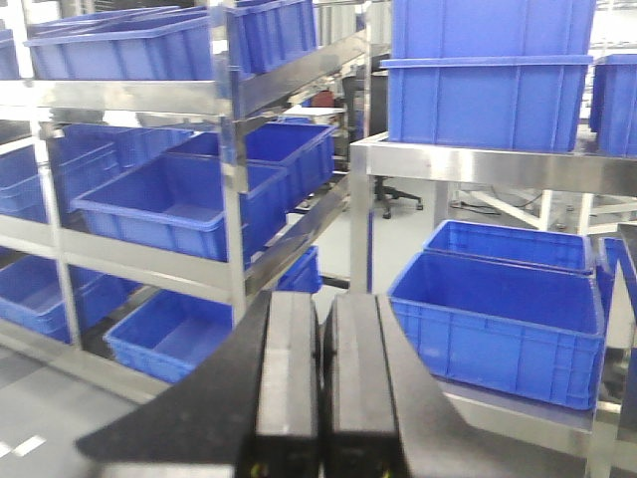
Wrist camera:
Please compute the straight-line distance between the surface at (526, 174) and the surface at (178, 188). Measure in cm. 102.5 cm
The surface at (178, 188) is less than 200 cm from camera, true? Yep
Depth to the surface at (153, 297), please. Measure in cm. 147.1 cm
